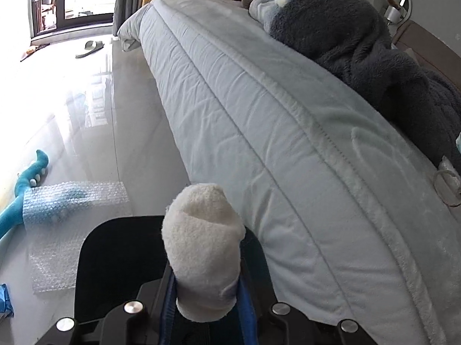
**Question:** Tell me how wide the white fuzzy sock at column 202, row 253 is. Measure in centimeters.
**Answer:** The white fuzzy sock at column 202, row 253: about 3.4 cm.

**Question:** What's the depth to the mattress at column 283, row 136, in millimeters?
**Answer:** 219 mm from the camera.

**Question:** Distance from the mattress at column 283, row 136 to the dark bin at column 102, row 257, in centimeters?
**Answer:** Roughly 24.3 cm in a straight line.

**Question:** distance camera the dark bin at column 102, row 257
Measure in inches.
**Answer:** It's 9.9 in away.

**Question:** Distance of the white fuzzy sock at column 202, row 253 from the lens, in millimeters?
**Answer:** It's 100 mm away.

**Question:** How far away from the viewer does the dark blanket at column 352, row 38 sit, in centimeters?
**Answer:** Depth: 22.1 cm.

